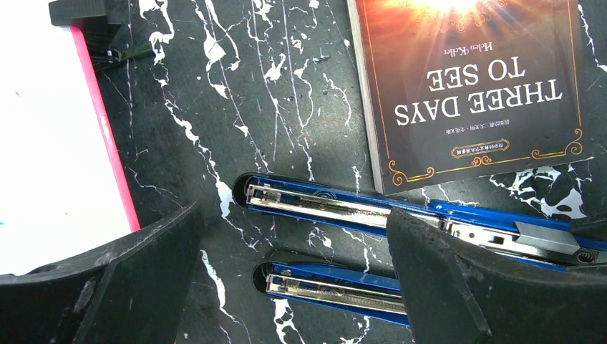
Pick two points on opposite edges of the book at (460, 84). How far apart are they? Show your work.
Actual size: about 14.4 cm
Edge pixels: (362, 98), (582, 69)
Size in pixels = sqrt((582 - 362)^2 + (98 - 69)^2) = 222 px
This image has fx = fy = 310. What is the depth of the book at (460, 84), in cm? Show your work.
Depth = focal length * actual size / size in pixels = 310 * 14.4 / 222 = 20.1 cm
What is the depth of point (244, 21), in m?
0.223
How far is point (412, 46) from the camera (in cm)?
20.1
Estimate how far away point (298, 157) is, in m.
0.229
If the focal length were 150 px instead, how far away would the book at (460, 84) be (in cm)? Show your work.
Depth = focal length * actual size / size in pixels = 150 * 14.4 / 222 = 9.7 cm
